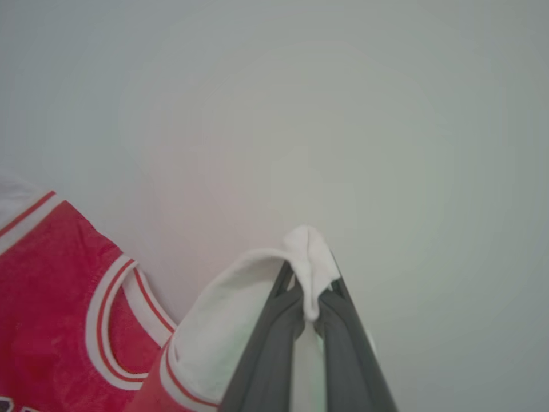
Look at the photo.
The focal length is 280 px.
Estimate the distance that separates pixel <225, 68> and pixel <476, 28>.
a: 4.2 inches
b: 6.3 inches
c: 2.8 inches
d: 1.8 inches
b: 6.3 inches

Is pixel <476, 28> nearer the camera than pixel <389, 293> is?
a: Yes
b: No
a: Yes

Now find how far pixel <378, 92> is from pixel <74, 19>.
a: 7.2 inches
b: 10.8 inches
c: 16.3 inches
b: 10.8 inches

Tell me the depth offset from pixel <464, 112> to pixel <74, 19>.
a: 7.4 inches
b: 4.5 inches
b: 4.5 inches

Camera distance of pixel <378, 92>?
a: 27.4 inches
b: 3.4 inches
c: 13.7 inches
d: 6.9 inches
d: 6.9 inches

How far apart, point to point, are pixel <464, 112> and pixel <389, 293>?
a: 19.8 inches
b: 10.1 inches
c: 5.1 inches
c: 5.1 inches

